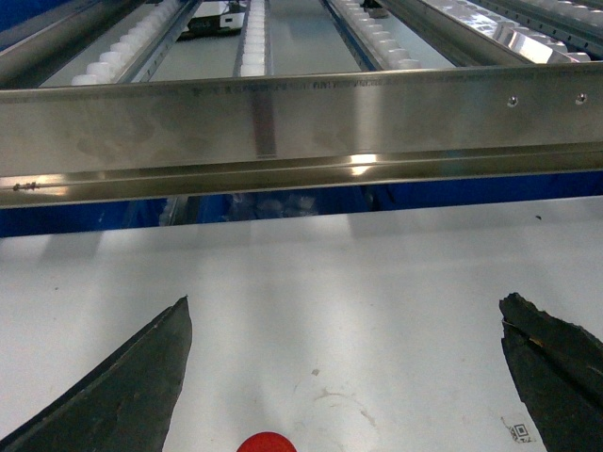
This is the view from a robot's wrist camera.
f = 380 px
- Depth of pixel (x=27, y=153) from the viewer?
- It's roughly 0.282 meters from the lens.
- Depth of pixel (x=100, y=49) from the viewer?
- It's roughly 0.509 meters from the lens.
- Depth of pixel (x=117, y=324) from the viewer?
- It's roughly 0.334 meters from the lens.
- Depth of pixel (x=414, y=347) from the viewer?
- It's roughly 0.320 meters from the lens.
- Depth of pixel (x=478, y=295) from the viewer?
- It's roughly 0.355 meters from the lens.
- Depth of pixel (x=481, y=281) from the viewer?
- It's roughly 0.365 meters from the lens.
